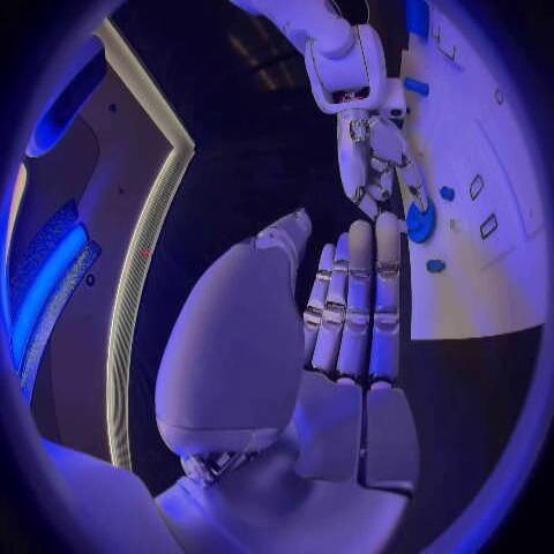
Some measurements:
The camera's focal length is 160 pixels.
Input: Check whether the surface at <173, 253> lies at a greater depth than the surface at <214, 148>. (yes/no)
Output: no
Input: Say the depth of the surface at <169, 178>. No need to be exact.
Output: 1.26 m
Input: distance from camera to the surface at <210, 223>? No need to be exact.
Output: 0.98 m
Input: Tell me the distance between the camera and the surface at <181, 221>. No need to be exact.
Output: 1.11 m
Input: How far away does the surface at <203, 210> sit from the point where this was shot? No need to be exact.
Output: 1.04 m
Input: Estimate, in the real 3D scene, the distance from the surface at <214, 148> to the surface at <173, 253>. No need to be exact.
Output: 0.92 m
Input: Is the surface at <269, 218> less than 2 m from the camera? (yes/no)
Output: yes
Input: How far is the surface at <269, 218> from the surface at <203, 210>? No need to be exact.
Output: 0.57 m
